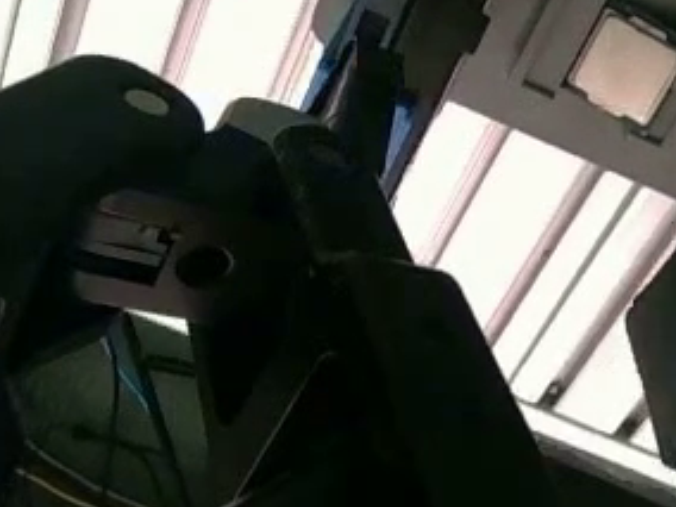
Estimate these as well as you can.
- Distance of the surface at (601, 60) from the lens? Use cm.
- 31.7 centimetres
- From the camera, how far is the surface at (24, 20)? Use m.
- 0.366 metres
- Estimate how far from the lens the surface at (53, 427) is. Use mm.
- 1632 millimetres
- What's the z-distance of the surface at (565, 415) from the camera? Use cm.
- 42.4 centimetres
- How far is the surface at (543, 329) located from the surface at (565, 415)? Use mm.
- 50 millimetres
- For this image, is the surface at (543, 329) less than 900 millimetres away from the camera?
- yes
